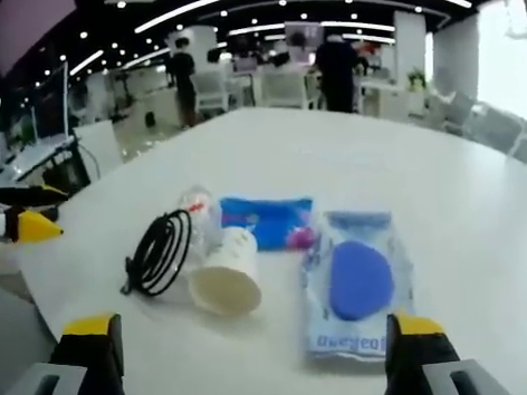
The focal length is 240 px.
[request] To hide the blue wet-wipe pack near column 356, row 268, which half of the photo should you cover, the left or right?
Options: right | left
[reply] right
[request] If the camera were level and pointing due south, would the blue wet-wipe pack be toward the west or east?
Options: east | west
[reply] west
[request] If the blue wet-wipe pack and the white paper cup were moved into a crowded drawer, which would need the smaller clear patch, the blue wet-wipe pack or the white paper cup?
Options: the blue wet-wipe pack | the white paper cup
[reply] the white paper cup
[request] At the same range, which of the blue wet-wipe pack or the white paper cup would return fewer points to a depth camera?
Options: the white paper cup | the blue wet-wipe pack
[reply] the white paper cup
